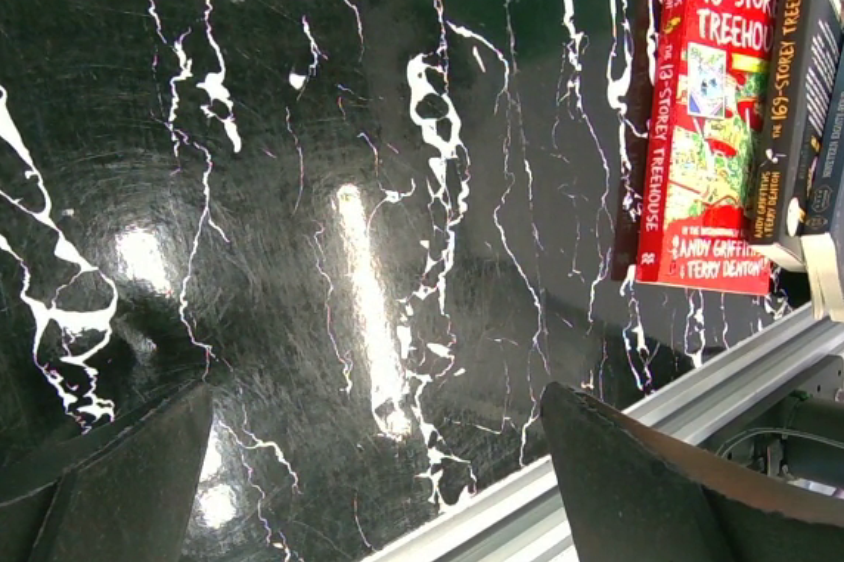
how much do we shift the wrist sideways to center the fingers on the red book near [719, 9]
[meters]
0.188 m right.
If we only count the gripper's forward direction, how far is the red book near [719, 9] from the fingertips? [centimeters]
26.5 cm.
